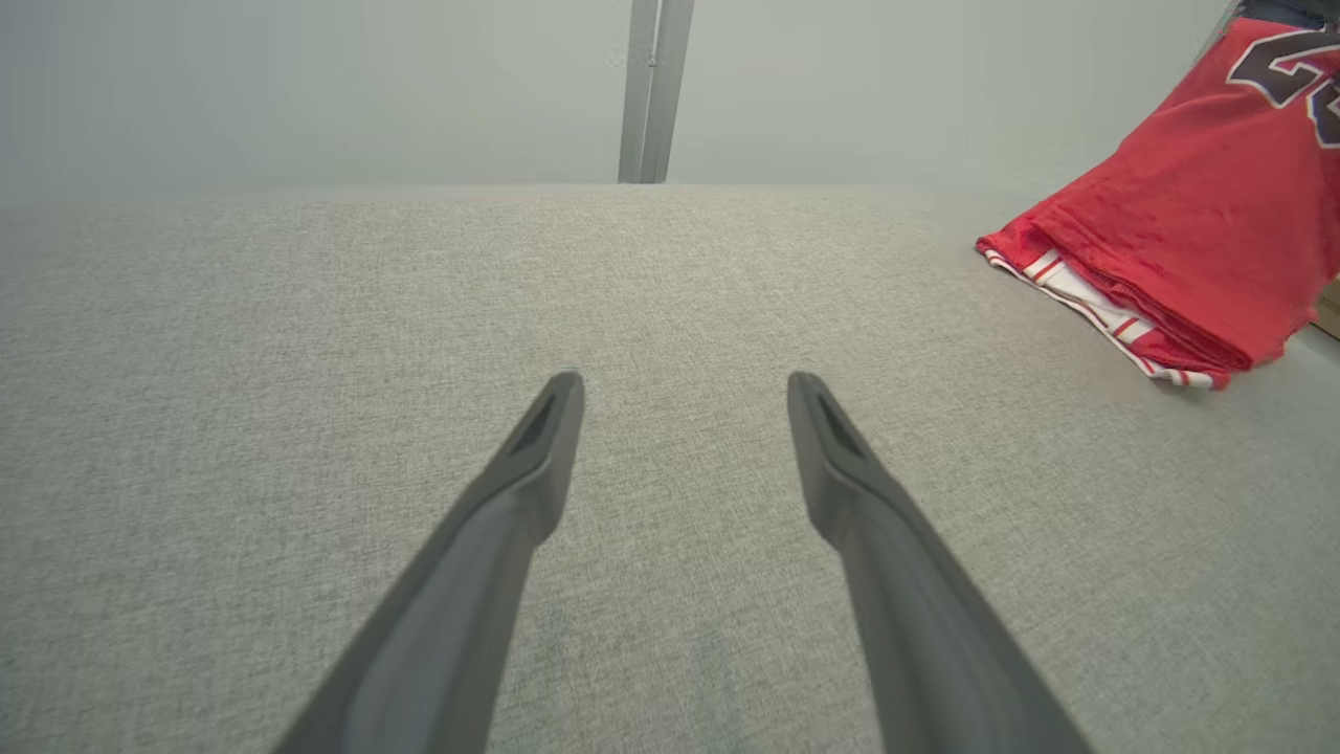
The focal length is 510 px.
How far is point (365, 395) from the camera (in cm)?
19.1
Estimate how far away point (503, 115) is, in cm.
59.6
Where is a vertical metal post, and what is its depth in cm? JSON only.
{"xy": [651, 88], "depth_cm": 63.9}
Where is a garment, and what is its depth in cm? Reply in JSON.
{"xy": [1182, 242], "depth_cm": 31.1}
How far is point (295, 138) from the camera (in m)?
0.535
